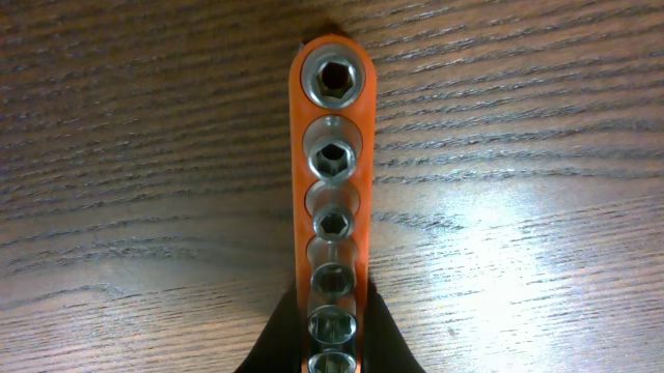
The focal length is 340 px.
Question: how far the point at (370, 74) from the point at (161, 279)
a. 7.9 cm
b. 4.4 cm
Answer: a

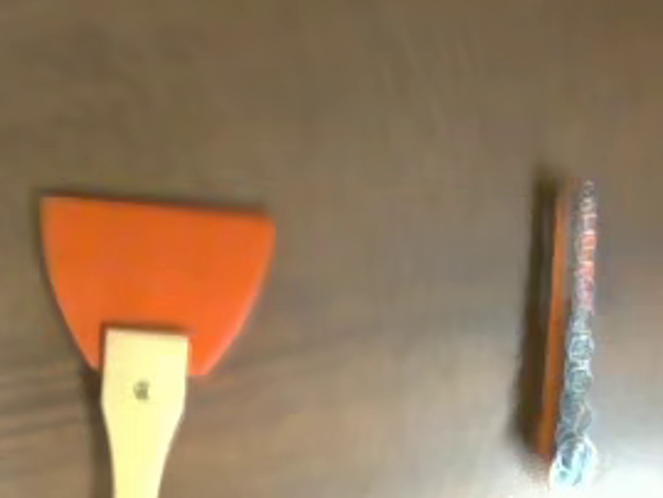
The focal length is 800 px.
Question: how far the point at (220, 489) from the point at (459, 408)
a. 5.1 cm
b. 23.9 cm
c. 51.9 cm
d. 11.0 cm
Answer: d

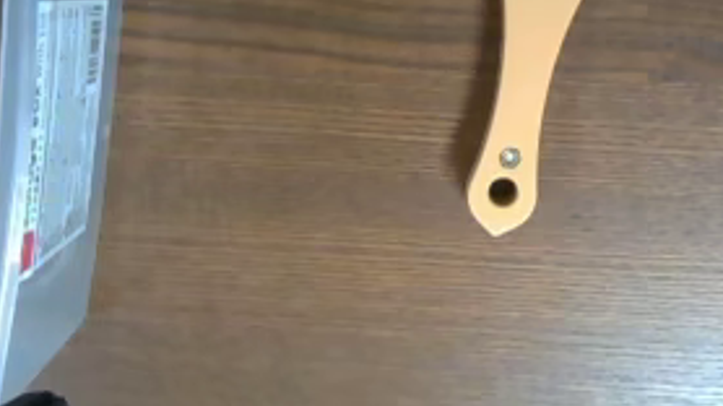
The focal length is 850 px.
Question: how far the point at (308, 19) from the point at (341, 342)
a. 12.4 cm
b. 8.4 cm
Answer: a

